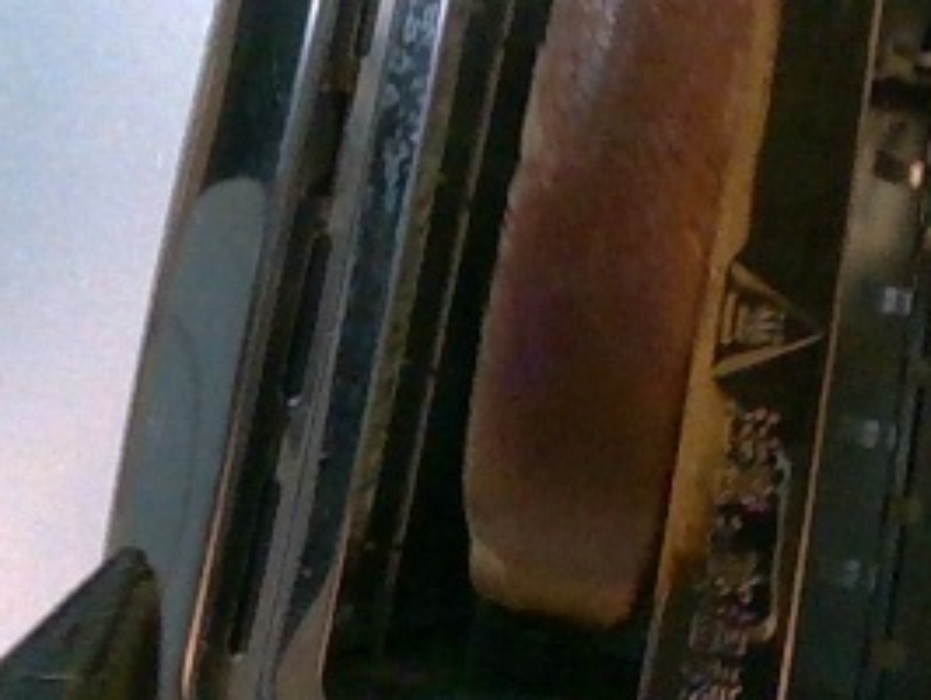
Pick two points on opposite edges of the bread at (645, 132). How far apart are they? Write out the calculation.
Real size ≈ 2.5 cm
Opposite edges: (525, 116), (757, 148)
Apparent size = √((757 - 525)² + (148 - 116)²) = 234 px
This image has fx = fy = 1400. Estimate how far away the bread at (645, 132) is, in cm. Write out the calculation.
Distance from the camera = focal length × real size / apparent size = 1400 × 2.5 / 234 = 15.0 cm
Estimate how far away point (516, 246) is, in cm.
14.5
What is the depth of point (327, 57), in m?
0.199
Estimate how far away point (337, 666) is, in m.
0.183
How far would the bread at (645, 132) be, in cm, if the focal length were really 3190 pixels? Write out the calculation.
Distance from the camera = focal length × real size / apparent size = 3190 × 2.5 / 234 = 34.1 cm
